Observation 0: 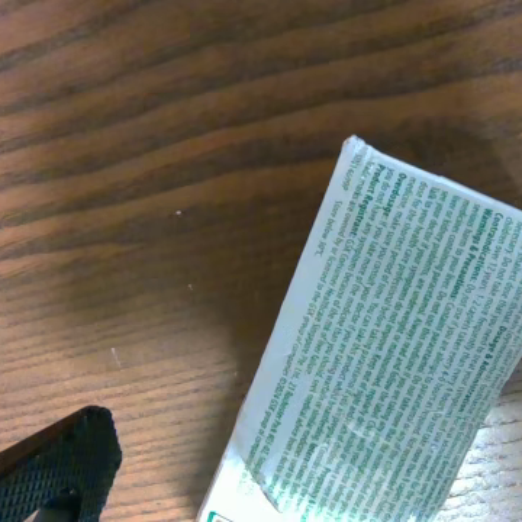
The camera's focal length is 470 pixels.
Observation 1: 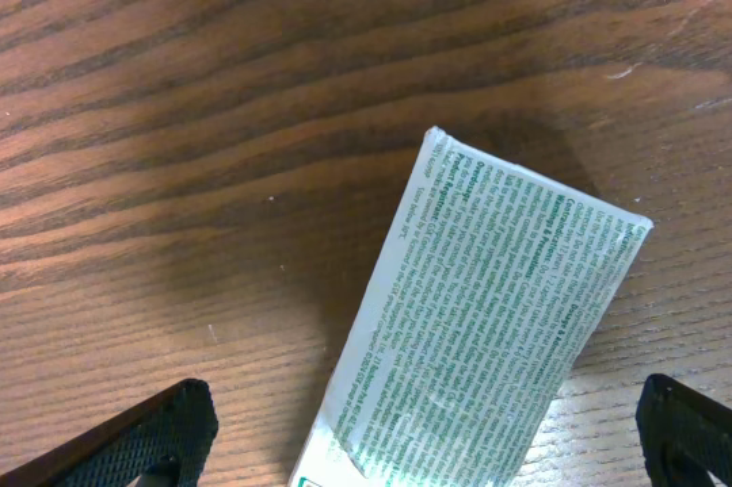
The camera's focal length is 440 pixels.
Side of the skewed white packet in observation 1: right.
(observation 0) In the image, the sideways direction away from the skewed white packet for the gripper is left.
